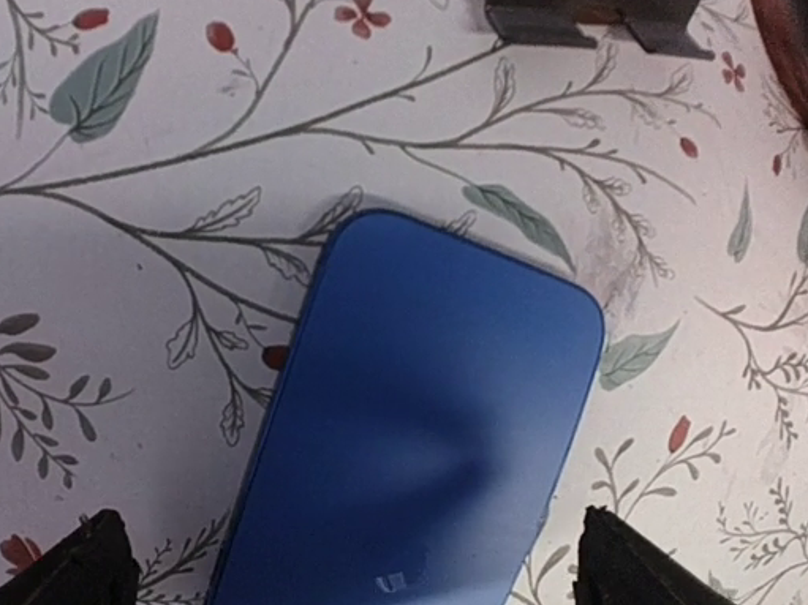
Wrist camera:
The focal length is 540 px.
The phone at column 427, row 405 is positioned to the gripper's right.
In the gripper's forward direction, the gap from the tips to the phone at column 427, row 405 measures 2.6 centimeters.
